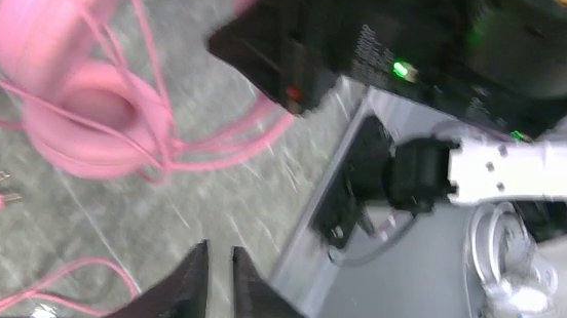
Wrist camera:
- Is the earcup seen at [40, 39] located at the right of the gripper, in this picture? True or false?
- False.
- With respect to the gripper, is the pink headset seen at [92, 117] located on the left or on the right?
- Left.
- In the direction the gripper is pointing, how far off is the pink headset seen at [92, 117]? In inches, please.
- About 5.8 inches.
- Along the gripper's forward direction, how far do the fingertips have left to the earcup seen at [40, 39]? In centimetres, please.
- About 13.6 centimetres.
